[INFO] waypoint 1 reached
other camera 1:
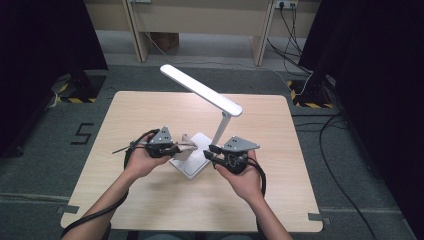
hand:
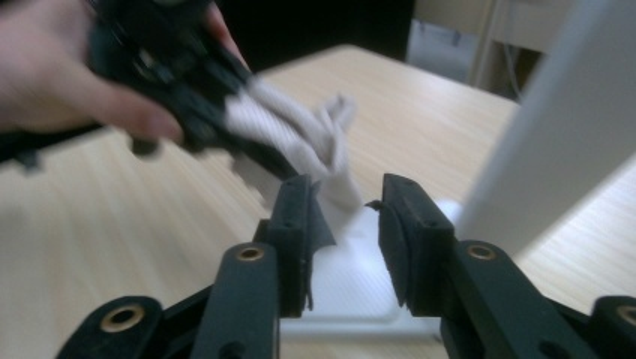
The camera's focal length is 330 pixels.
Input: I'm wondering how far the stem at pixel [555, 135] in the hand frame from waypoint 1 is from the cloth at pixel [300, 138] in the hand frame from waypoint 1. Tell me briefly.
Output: Estimated: 11.7 centimeters.
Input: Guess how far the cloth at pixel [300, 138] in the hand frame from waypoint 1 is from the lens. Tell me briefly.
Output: Depth: 17.9 centimeters.
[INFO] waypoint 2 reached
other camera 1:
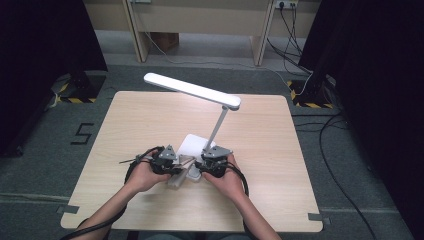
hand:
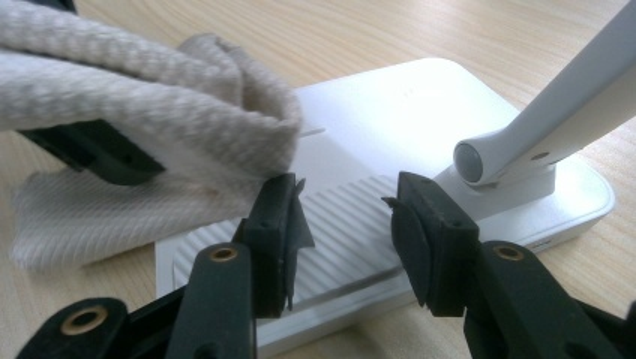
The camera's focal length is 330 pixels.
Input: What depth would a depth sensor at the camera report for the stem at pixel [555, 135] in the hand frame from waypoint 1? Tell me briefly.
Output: Close to 9.1 centimeters.
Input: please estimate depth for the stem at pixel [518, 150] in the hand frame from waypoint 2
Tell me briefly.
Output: That's 8.3 centimeters.
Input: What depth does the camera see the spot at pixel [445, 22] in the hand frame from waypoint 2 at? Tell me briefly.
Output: About 24.7 centimeters from the camera.
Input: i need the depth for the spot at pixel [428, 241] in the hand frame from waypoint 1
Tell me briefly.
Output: 7.4 centimeters, roughly.
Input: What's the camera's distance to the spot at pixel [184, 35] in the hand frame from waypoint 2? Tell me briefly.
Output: Roughly 24.8 centimeters.
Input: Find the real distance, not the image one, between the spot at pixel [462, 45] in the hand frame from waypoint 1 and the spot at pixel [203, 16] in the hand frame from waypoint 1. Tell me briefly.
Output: About 254.4 centimeters, straight-line.
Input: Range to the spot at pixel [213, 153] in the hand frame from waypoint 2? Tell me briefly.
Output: Around 9.9 centimeters.
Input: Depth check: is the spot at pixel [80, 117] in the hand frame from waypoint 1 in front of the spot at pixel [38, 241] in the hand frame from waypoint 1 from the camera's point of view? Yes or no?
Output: yes
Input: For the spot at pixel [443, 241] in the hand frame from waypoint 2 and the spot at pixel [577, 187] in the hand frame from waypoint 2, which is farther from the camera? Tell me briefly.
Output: The spot at pixel [577, 187] in the hand frame from waypoint 2 lies farther out.
